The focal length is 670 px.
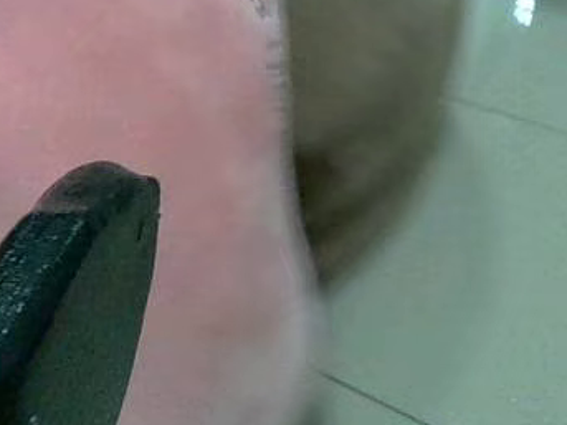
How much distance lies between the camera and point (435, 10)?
0.775 m

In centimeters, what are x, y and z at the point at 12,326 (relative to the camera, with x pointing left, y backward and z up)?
(2.5, -6.5, -1.0)

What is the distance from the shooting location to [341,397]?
0.848 meters

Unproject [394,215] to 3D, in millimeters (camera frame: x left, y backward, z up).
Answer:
(-151, -905, -4)

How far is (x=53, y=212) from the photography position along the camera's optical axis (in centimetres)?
7.9

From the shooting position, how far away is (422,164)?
906 mm

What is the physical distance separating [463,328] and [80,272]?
86.5 centimetres

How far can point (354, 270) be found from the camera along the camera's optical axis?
36.10 inches

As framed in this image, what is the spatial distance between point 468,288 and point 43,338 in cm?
90.0

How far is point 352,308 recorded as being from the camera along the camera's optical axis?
36.14 inches

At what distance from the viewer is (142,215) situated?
93mm

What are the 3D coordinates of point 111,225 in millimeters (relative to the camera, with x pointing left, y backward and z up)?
(20, -82, -1)

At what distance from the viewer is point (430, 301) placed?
0.912 meters

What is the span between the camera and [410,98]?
76.8 cm
